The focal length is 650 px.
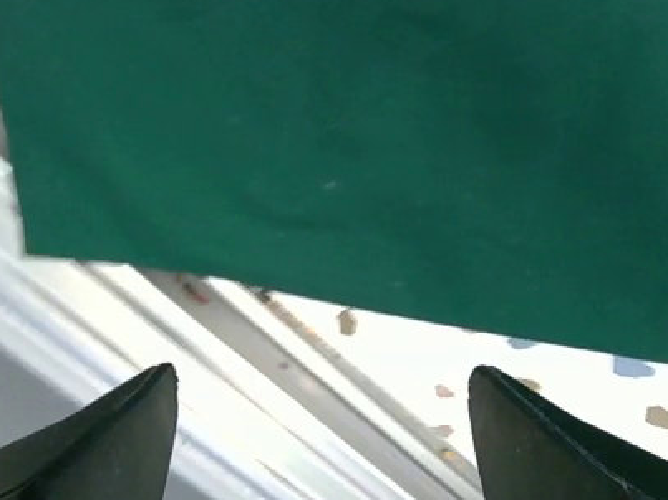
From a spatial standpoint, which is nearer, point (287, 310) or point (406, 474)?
point (287, 310)

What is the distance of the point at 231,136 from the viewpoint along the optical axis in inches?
8.65

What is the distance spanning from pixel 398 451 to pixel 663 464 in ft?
0.695

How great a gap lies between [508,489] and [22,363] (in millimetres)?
255

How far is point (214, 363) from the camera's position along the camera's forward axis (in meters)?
0.280

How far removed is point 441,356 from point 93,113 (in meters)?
0.156

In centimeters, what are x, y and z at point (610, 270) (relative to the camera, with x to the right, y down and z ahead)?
(9.4, 0.7, 22.2)

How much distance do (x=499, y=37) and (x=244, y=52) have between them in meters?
0.075

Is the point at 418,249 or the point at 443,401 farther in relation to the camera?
the point at 443,401

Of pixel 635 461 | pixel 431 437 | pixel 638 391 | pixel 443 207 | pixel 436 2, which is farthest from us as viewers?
pixel 431 437

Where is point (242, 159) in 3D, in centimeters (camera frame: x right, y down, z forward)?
(-3.1, -3.0, 22.4)

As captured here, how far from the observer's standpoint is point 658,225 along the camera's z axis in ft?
0.691

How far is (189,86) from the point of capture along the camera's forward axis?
213mm

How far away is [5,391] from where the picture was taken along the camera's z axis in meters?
0.314

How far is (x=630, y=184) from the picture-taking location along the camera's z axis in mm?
205

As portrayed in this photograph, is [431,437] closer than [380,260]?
No

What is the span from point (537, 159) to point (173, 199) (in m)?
0.126

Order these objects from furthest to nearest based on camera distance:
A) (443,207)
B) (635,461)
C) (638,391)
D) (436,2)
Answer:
(638,391) → (443,207) → (436,2) → (635,461)

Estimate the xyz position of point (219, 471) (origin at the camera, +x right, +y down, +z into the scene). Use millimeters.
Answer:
(-58, 112, 320)

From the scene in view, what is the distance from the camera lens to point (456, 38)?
191 millimetres

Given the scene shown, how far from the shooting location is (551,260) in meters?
0.224

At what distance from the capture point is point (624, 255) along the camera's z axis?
21.8 centimetres
